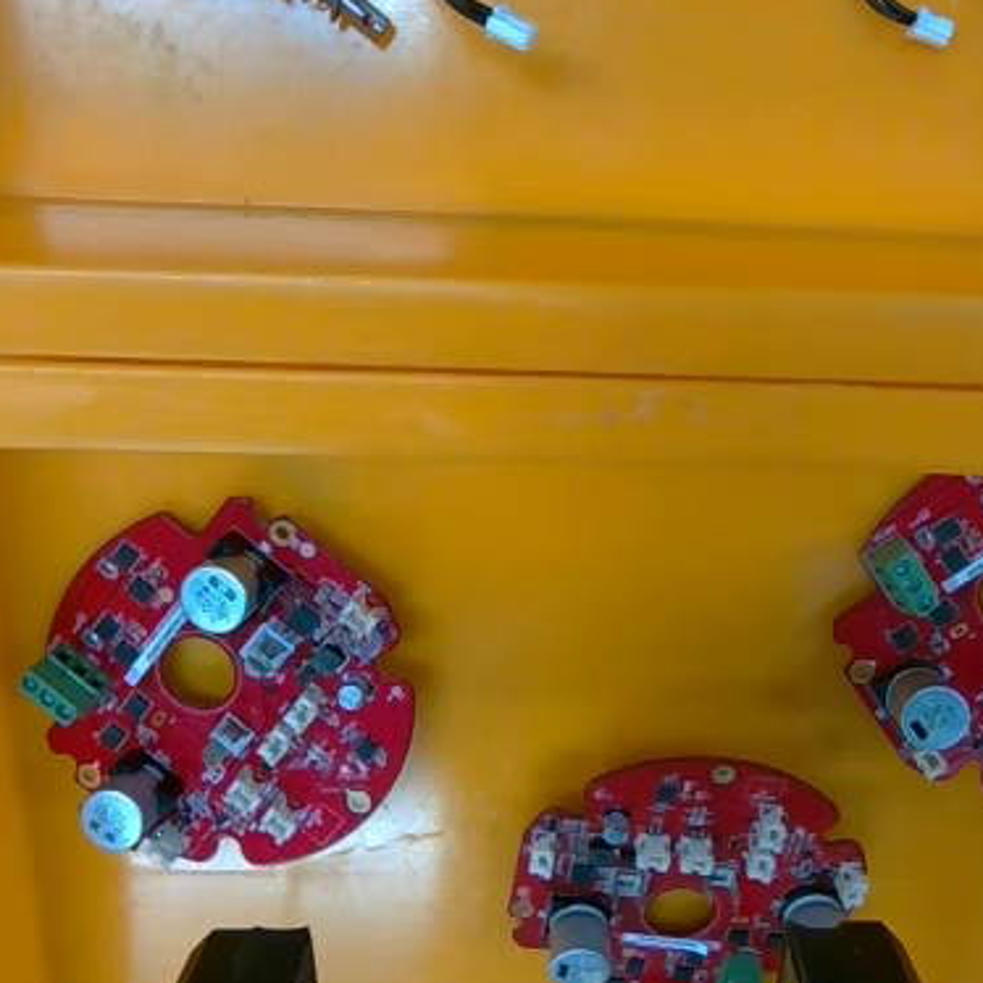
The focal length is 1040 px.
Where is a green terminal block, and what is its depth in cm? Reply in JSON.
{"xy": [67, 687], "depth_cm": 24.1}
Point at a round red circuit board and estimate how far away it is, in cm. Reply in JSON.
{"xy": [745, 839], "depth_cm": 26.2}
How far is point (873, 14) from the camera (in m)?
0.217
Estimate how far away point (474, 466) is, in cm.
24.4
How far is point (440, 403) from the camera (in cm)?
17.3
